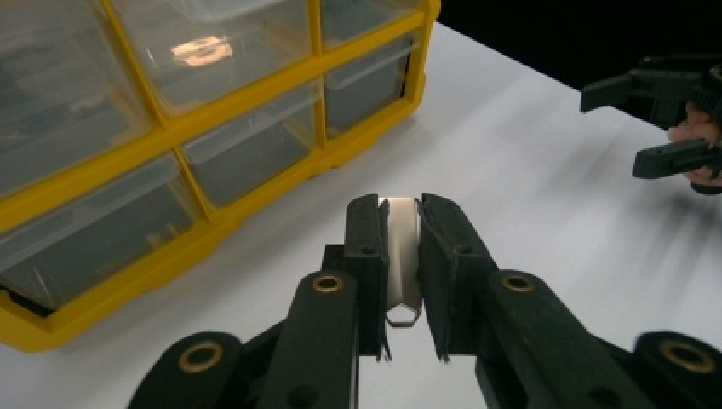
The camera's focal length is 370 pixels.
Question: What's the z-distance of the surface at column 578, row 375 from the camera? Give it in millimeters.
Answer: 49 mm.

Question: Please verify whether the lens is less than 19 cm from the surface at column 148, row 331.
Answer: No.

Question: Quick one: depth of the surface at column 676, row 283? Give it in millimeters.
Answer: 306 mm.

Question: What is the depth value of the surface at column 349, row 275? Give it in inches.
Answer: 2.9 in.

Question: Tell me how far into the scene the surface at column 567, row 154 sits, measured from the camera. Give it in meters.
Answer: 0.398 m.

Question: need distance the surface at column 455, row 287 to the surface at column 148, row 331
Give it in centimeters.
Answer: 26.4 cm.

